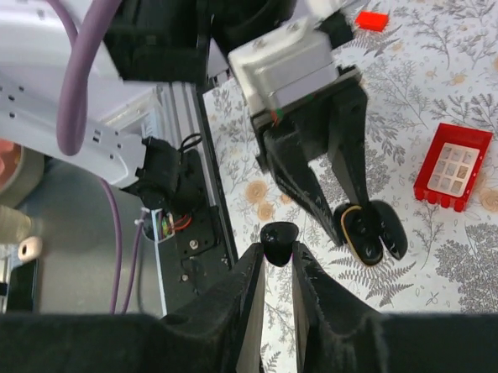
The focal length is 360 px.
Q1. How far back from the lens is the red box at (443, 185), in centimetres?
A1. Close to 46.8 cm.

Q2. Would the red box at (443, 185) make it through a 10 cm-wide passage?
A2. yes

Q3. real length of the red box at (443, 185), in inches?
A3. around 4.1 in

